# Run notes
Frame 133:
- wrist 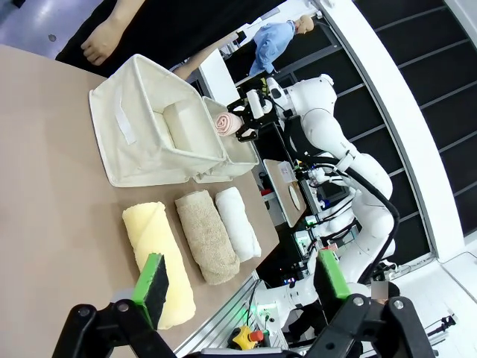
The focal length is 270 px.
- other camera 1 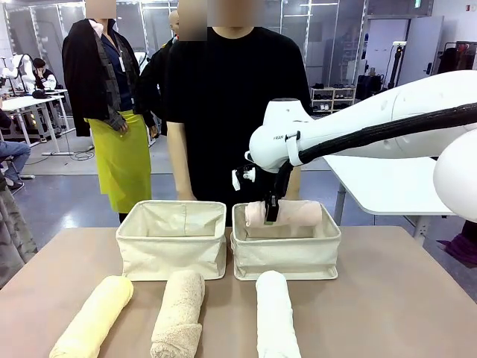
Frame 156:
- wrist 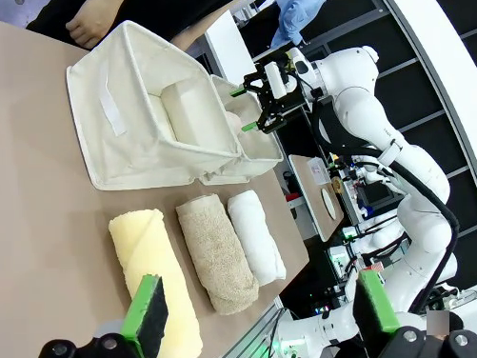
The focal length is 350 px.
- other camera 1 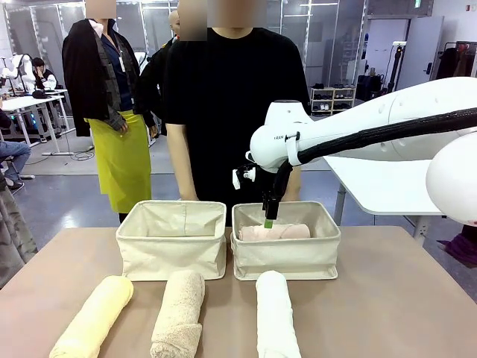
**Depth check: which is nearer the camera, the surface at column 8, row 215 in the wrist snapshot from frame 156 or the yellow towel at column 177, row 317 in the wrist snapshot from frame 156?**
The surface at column 8, row 215 in the wrist snapshot from frame 156

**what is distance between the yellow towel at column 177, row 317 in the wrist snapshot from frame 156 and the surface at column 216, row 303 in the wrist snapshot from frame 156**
17.8cm

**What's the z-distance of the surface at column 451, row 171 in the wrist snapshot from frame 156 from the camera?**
363.4cm

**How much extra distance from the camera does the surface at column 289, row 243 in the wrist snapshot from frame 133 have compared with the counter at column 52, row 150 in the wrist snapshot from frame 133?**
175.3cm

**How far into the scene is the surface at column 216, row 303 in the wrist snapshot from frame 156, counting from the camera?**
57.2cm

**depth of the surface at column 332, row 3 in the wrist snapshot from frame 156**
400.3cm

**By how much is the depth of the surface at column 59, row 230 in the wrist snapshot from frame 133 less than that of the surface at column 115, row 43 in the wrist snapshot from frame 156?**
13.8cm

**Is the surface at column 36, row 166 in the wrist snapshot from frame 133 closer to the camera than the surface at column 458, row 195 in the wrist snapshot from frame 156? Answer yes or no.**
Yes

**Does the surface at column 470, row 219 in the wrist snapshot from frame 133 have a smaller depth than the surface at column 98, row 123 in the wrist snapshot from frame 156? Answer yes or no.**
No

